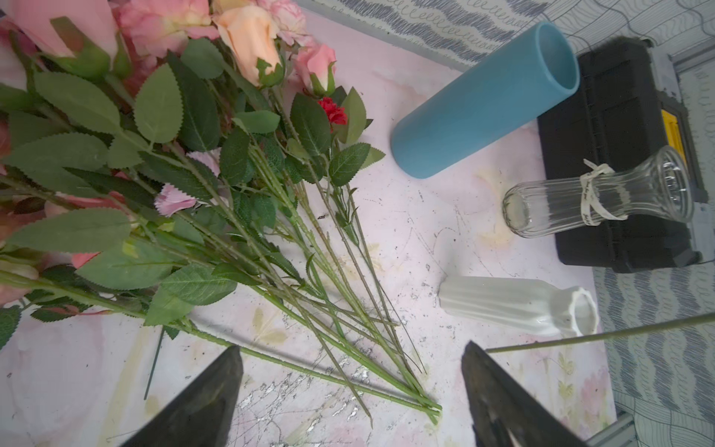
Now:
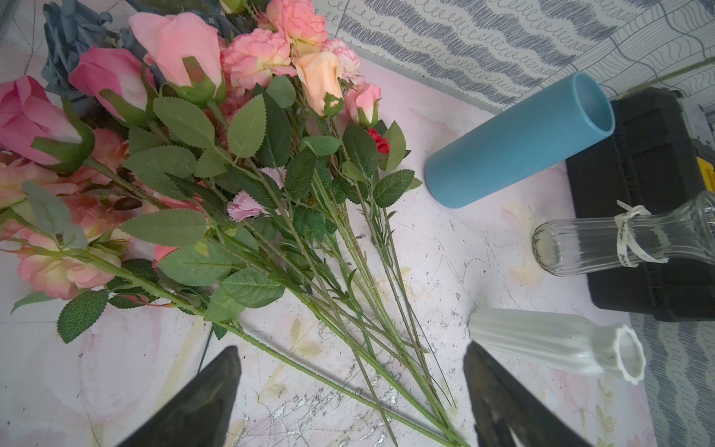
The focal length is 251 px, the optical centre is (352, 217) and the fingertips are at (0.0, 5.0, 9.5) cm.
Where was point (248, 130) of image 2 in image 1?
[159, 110]
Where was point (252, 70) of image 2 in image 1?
[160, 32]
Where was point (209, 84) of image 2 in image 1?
[98, 53]
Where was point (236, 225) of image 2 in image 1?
[171, 218]
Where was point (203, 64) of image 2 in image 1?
[84, 27]
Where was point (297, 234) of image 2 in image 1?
[241, 224]
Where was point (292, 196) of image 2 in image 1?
[229, 182]
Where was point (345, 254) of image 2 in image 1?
[305, 238]
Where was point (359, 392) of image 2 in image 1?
[329, 371]
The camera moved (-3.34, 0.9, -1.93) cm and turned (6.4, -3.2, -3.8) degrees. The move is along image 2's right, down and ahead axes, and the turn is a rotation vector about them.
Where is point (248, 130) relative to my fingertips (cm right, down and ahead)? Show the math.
Match in image 1: (159, 110)
Lens distortion: small
Corrected for the turn = (159, 110) rotated by (-6.4, 3.2, 3.8) degrees = (194, 134)
Parallax in x = 194 - 248 = -54 px
Pixels from centre = 194 - 352 = -158 px
Depth = (focal length * move right - pixels from centre * move ahead) / parallax = (251 * (-3.34) - (-158) * (-1.93)) / (-54) = (-838.34 - 304.94) / (-54) = -1143.28 / (-54) = 21.2 cm
Right of the camera: about -8.7 cm
Down from the camera: about -6.8 cm
From the fingertips = (right, down, depth) - fingertips = (-8.7, -6.8, 21.2) - (0.0, 5.0, 9.5) = (-8.7, -11.8, 11.7) cm
Between the fingers? no
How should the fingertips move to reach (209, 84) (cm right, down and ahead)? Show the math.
Match in image 1: (98, 53)
Lens distortion: small
Corrected for the turn = (98, 53) rotated by (-6.4, 3.2, 3.8) degrees = (149, 83)
Parallax in x = 149 - 209 = -60 px
Pixels from centre = 149 - 352 = -203 px
Depth = (focal length * move right - pixels from centre * move ahead) / parallax = (251 * (-3.34) - (-203) * (-1.93)) / (-60) = (-838.34 - 391.79) / (-60) = -1230.13 / (-60) = 20.5 cm
Right of the camera: about -11.7 cm
Down from the camera: about -10.2 cm
From the fingertips = (right, down, depth) - fingertips = (-11.7, -10.2, 20.5) - (0.0, 5.0, 9.5) = (-11.7, -15.2, 11.0) cm
Between the fingers? no
